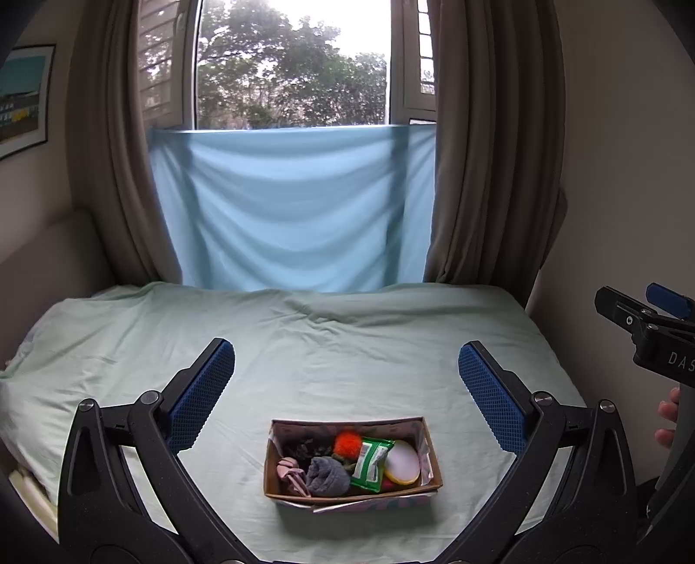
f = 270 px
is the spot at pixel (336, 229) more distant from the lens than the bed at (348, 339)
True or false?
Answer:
true
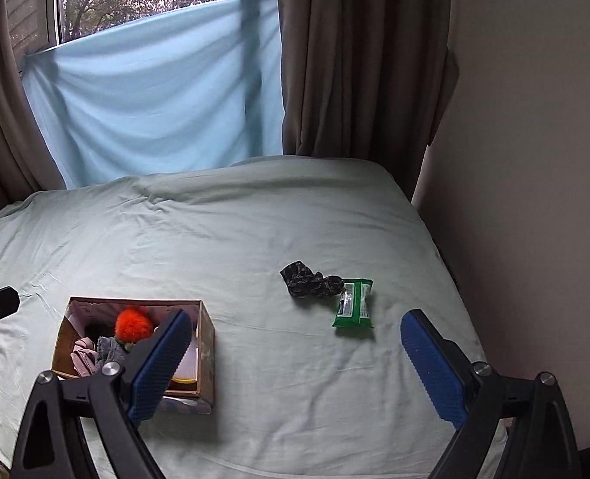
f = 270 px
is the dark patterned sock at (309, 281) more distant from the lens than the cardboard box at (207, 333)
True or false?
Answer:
true
